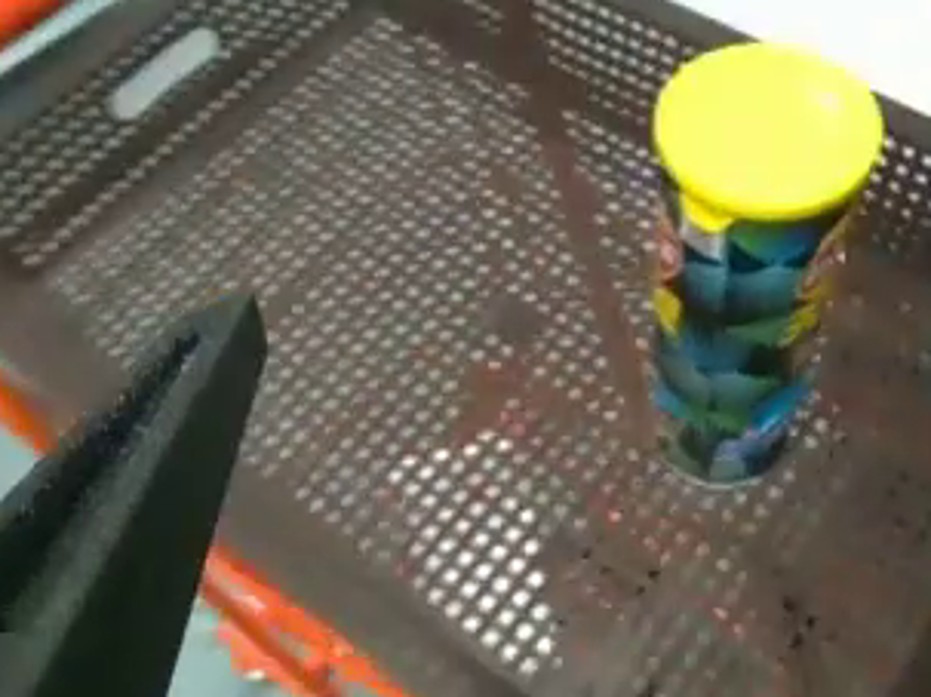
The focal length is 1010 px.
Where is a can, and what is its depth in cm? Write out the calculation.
Location: (769, 118)
Endpoints: (659, 262), (841, 265)
Apparent size = √((841 - 659)² + (265 - 262)²) = 182 px
Physical size ≈ 6.4 cm
Distance from the camera = focal length · physical size / apparent size = 1010 · 6.4 / 182 = 35.5 cm
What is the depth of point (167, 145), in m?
0.57
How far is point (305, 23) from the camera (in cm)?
59.7
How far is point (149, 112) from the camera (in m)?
0.56
